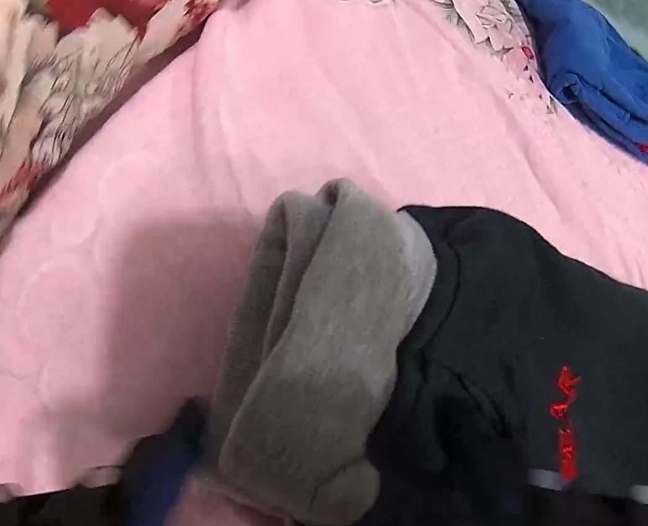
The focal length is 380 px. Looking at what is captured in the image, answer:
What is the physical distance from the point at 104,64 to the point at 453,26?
0.842 ft

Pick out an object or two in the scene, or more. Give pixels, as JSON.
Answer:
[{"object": "pants", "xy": [540, 312]}]

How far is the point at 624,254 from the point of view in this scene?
0.730 feet

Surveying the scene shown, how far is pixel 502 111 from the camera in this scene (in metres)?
0.23

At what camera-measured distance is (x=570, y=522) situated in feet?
0.15

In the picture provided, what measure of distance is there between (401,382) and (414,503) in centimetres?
3.3

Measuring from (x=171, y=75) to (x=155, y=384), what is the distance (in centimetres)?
14.5

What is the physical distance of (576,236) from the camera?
208 millimetres

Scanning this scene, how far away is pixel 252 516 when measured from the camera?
0.324 ft

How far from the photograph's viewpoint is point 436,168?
189 millimetres

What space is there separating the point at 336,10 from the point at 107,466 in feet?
0.91

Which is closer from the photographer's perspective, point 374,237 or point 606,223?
point 374,237

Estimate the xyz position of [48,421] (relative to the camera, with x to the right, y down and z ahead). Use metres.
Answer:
(-0.091, 0.049, 0.093)

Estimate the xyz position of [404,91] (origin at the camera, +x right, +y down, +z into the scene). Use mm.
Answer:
(47, -101, 205)

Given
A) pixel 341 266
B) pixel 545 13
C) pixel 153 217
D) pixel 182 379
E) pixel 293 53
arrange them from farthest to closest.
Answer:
pixel 545 13 → pixel 293 53 → pixel 153 217 → pixel 182 379 → pixel 341 266

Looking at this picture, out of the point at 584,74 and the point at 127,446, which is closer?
the point at 127,446

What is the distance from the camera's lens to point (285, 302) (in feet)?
0.30

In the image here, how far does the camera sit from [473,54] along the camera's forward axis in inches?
9.68
